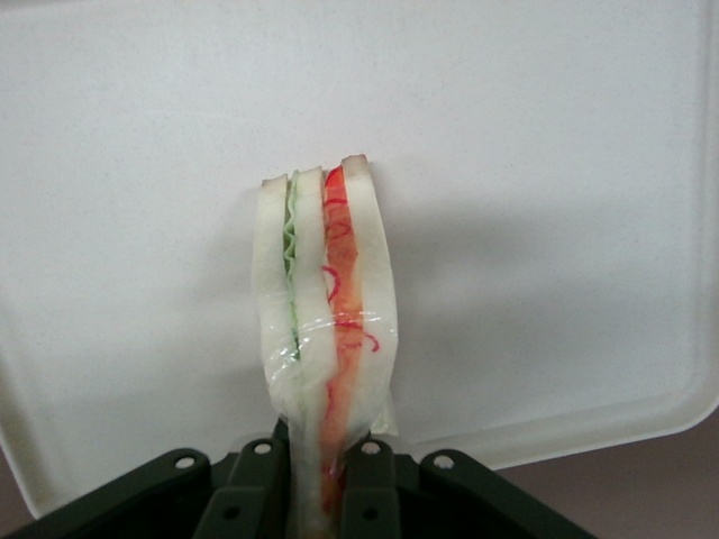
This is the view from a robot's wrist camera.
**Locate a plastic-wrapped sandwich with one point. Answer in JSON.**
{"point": [326, 337]}

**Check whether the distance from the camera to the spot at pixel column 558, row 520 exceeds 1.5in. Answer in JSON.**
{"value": true}

